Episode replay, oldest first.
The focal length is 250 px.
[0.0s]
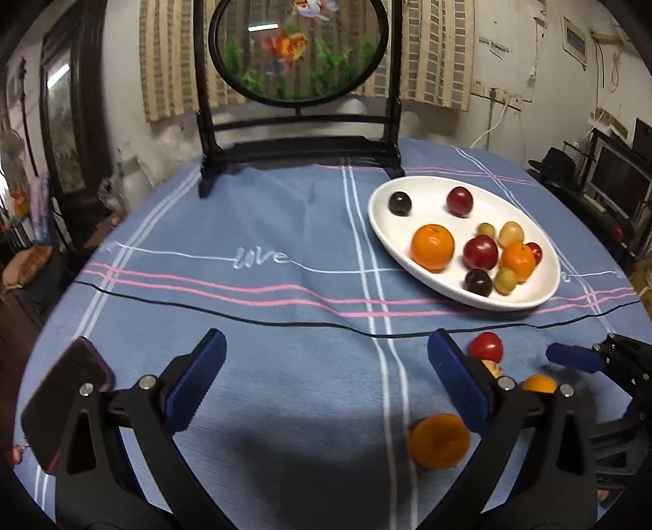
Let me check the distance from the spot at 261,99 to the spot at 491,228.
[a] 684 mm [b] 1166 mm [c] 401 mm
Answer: c
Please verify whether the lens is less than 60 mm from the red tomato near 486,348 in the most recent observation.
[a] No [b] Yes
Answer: a
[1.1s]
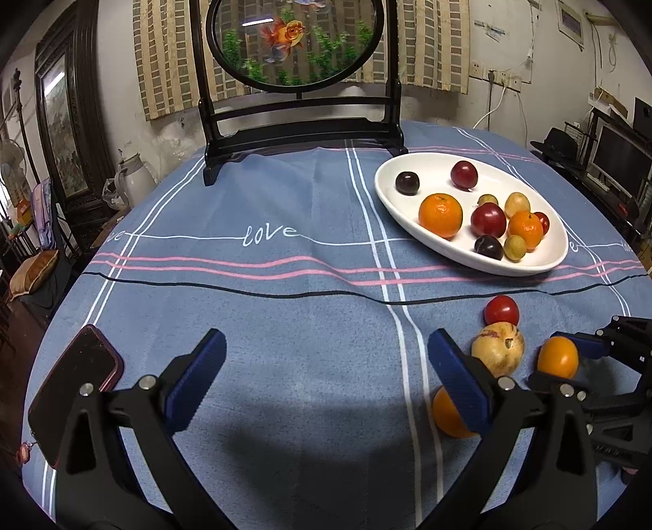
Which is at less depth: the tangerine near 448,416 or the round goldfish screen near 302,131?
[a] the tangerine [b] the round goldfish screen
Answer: a
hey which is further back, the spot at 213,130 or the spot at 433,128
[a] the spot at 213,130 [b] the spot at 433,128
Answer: b
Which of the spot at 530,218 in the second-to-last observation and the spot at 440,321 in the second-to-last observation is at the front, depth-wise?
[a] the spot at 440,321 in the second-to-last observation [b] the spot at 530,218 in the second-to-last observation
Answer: a
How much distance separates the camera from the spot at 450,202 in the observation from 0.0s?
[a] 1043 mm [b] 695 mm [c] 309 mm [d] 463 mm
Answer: c
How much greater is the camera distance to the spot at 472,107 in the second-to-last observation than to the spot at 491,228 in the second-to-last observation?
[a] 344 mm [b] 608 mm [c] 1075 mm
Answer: b
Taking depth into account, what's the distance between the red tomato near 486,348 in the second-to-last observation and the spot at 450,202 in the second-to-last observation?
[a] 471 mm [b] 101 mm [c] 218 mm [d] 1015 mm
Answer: c
